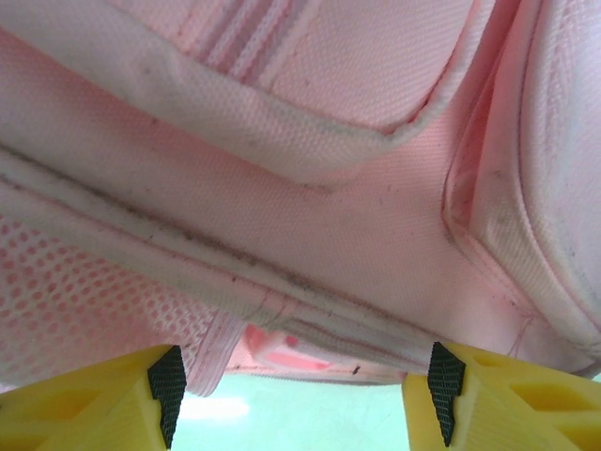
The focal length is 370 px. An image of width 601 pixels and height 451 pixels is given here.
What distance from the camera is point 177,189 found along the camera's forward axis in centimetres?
12.2

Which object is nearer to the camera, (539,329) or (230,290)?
(230,290)

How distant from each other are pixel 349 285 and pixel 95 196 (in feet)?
0.318

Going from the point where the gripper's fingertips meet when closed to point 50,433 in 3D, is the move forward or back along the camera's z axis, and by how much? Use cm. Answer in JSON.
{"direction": "back", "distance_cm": 3.6}

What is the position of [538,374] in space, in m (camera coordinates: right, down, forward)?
(0.047, 0.029, 0.072)

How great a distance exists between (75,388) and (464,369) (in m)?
0.078

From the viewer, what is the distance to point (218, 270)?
0.420 ft

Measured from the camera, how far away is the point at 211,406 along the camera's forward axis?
0.575 ft

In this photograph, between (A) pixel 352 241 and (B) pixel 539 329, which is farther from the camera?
(B) pixel 539 329

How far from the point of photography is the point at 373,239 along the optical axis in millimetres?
150

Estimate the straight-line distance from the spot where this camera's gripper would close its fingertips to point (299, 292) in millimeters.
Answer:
47

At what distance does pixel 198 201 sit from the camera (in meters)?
0.125

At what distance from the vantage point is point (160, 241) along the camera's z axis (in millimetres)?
121

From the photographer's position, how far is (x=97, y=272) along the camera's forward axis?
124mm

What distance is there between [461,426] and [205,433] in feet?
0.456

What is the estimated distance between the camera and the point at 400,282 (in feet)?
0.520

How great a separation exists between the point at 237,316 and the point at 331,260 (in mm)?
42

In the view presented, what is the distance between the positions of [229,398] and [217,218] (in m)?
0.102

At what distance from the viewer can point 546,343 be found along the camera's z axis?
0.678 ft

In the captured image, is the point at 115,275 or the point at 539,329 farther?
the point at 539,329

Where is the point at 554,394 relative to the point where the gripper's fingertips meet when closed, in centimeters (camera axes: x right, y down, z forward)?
(4.7, -0.3, -2.4)

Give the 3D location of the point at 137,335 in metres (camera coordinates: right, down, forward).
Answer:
(-0.059, 0.040, 0.132)

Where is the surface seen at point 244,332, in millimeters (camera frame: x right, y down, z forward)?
(-24, 45, 154)

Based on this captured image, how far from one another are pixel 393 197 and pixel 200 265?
0.081 meters

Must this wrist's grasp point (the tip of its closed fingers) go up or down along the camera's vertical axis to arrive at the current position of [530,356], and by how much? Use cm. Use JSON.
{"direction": "down", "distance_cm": 4.0}
